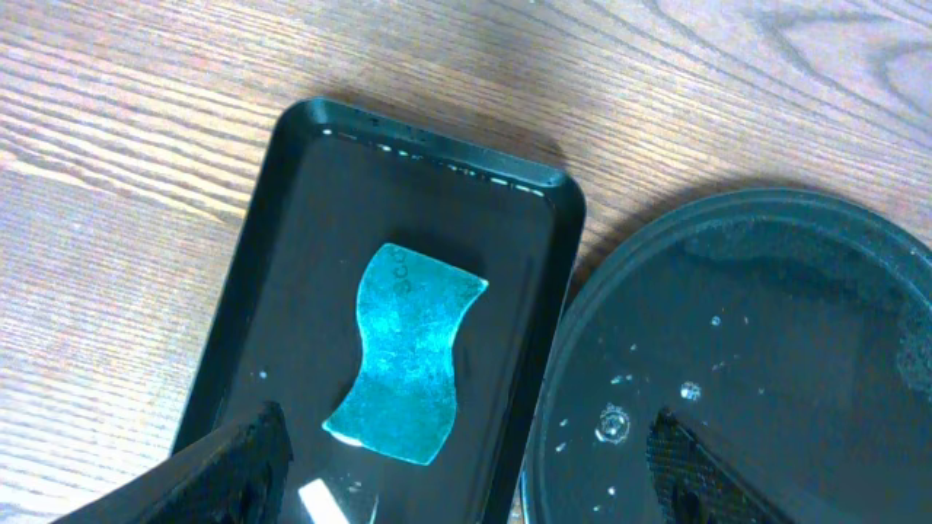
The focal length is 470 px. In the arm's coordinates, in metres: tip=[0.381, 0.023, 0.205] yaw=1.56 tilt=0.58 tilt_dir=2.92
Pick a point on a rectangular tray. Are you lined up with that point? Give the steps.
Rectangular tray: pixel (370, 182)
Spot straight below the gripper: (424, 352)
Offset right in the image: about -0.036 m
Offset up in the image: about 0.108 m
Image right, in the arm's axes = (cos(yaw), sin(yaw)) = (cos(1.56), sin(1.56)) = (0.011, 1.000)
Image up, in the arm's axes = (-sin(yaw), cos(yaw)) = (-1.000, 0.011)
Move = offset right * image right + offset up * image up = -0.036 * (0.011, 1.000) + 0.108 * (-1.000, 0.011) = (-0.108, -0.035) m
New position = tip + move = (0.381, 0.023) + (-0.108, -0.035) = (0.273, -0.012) m
Distance to move = sqrt((-0.108)^2 + (-0.035)^2) = 0.114 m
Lined up (within 0.02 m)? 0.114 >= 0.02, so no
